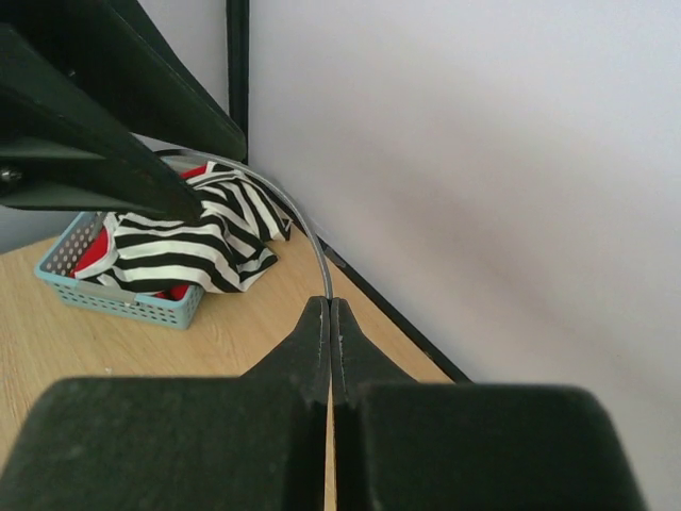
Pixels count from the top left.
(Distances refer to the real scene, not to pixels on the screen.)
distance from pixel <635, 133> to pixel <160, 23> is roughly 67.5 cm
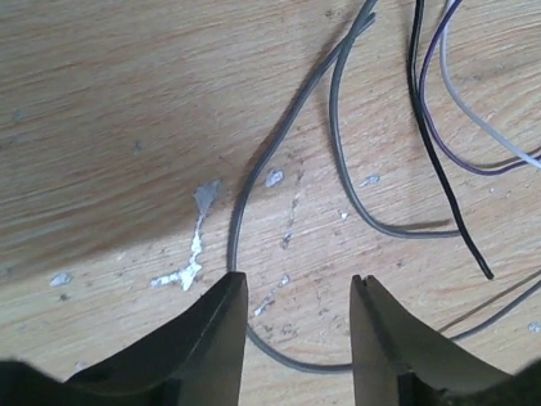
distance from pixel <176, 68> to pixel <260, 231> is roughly 6.2 cm
